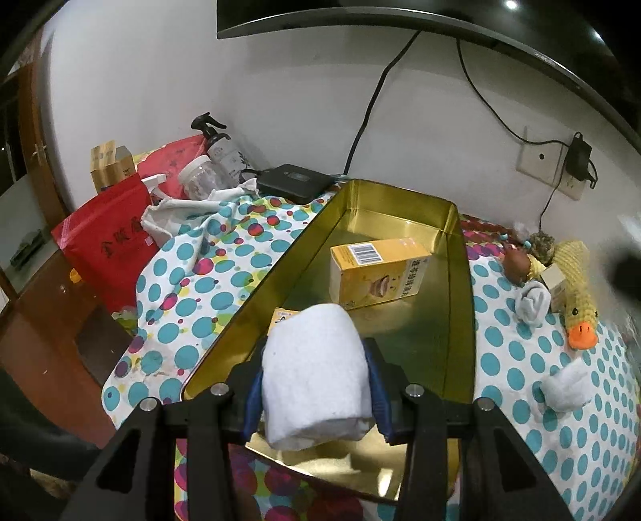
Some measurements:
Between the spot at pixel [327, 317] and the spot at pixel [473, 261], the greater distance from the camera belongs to the spot at pixel [473, 261].
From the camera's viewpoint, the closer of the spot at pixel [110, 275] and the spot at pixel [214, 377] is the spot at pixel [214, 377].
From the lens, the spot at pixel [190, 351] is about 189 millimeters away.
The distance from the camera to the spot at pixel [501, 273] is 266 millimeters.
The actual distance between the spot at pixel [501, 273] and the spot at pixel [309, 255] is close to 259 millimeters.
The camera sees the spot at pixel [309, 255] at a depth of 251 millimeters.
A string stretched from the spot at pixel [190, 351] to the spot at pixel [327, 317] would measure 150 millimeters.
